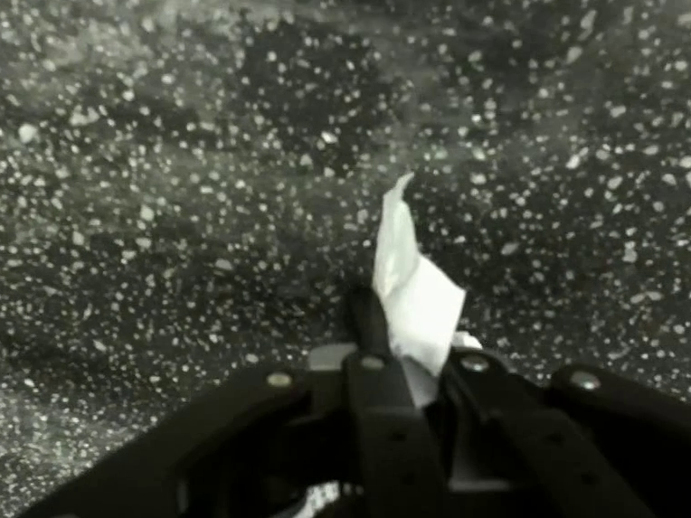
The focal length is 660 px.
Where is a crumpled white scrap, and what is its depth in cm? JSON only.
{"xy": [423, 310], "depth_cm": 14.6}
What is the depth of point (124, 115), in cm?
15.5
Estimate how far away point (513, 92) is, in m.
0.14
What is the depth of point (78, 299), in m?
0.19
